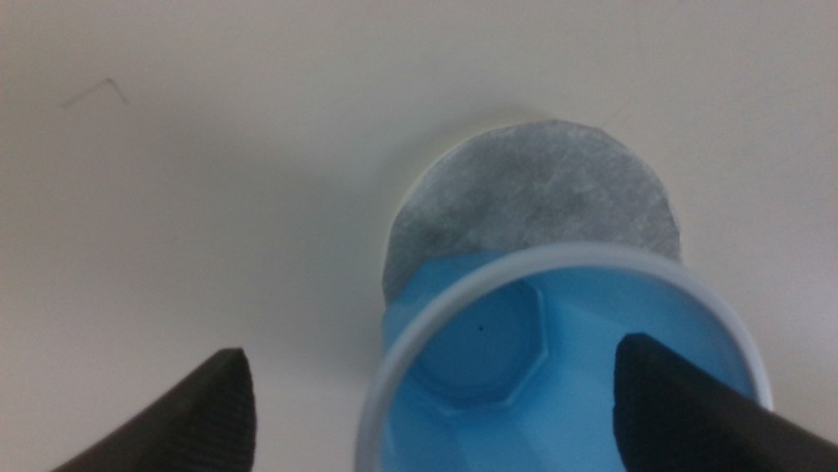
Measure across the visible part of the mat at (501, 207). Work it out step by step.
Physical size ~ 8.4 cm
Opposite edges: (394, 223), (662, 183)
Size in pixels = sqrt((662 - 394)**2 + (223 - 183)**2) = 271 px
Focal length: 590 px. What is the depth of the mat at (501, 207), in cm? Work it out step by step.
Depth = focal length * physical size / size in pixels = 590 * 8.4 / 271 = 18.3 cm
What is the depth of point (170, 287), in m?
0.168
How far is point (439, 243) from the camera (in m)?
0.180
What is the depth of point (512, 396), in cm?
19.0
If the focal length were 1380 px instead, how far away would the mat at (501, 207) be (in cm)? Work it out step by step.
Depth = focal length * physical size / size in pixels = 1380 * 8.4 / 271 = 42.8 cm
